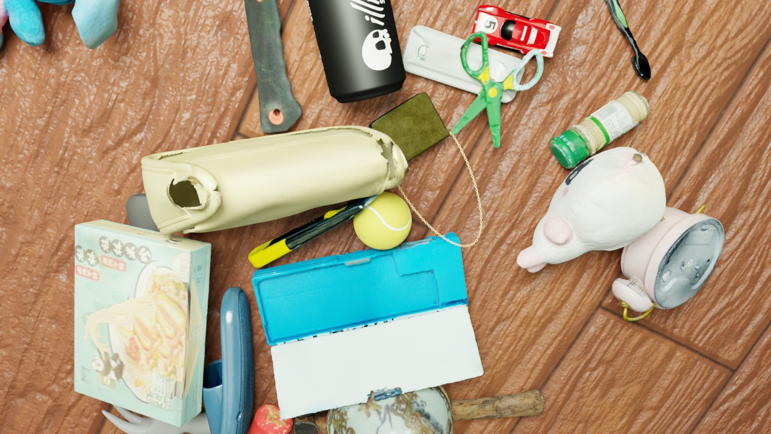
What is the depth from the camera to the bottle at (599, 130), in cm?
62.9
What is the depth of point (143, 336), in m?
0.565
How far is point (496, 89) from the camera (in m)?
0.589
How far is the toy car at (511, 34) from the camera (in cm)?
59.3
